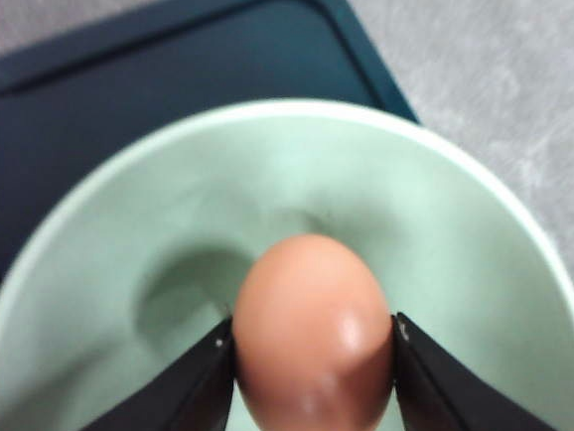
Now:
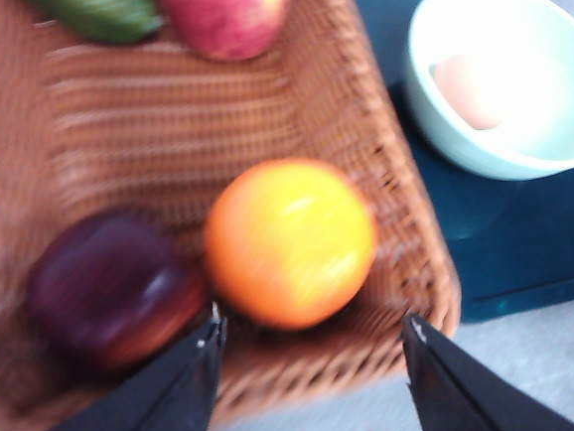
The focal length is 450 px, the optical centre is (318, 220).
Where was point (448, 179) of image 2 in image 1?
out of view
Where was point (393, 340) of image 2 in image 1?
out of view
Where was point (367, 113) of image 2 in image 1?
out of view
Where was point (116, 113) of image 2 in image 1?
out of view
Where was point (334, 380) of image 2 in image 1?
out of view
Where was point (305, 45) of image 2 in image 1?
out of view
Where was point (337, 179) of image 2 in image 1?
out of view
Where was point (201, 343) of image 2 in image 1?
on the gripper
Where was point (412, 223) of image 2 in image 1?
out of view
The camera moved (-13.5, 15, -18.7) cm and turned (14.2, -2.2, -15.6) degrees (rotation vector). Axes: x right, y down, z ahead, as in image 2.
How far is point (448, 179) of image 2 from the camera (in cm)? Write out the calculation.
Match in image 1: out of view, so can't triangulate
Depth by eye ~ 30.4 cm
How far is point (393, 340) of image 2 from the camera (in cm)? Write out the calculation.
Match in image 1: out of view, so can't triangulate
Depth by eye ~ 18.8 cm
